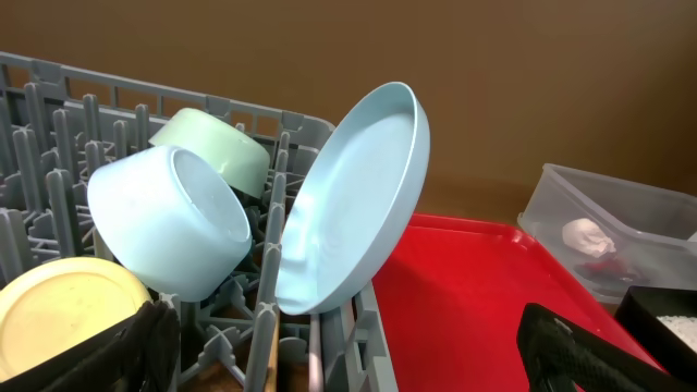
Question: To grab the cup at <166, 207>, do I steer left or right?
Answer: left

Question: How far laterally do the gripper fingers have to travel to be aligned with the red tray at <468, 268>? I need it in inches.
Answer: right 5.8 in

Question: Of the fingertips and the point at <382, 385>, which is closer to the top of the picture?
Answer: the fingertips

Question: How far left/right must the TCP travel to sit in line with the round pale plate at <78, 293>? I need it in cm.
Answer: left 11.2 cm

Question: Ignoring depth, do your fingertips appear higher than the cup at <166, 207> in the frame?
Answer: no

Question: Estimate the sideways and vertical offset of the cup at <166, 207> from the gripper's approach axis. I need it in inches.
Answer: left 4.3 in, down 1.0 in

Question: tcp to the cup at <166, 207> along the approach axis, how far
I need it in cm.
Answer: 11.4 cm

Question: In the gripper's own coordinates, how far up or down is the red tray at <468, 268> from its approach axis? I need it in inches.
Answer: down 7.8 in

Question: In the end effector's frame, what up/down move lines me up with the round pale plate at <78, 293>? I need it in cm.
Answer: down 2.8 cm

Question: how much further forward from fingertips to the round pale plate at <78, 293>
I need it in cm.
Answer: 4.3 cm

